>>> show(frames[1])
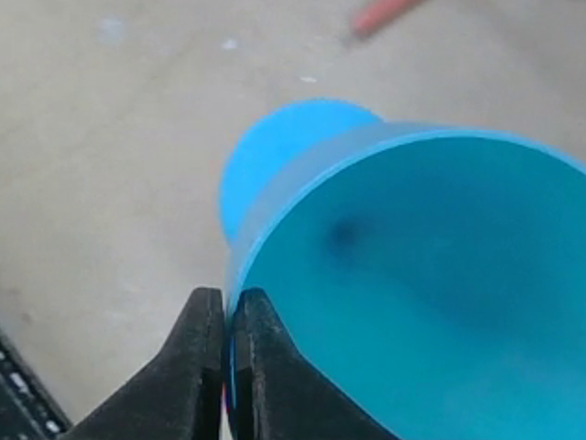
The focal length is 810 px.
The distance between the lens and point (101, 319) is 47.5 cm.
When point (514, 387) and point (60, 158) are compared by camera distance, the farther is point (60, 158).
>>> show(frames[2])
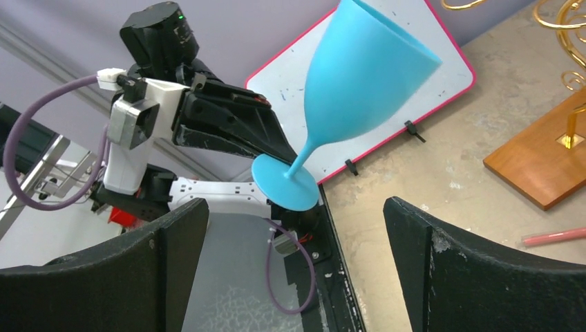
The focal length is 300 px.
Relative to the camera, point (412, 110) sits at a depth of 63.2 cm.
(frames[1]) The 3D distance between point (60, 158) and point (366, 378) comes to 36.2 cm.
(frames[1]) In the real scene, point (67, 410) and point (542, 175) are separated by 38.7 cm, point to point.
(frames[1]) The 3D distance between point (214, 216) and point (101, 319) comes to 9.3 cm.
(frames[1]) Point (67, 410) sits 47.2 cm from the camera.
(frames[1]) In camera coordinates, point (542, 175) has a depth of 15.3 cm.
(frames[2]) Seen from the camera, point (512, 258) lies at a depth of 7.3 cm.
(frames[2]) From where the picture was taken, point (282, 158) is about 31.4 cm away.
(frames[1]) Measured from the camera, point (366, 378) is 18.4 cm away.
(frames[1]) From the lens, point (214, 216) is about 46.5 cm away.
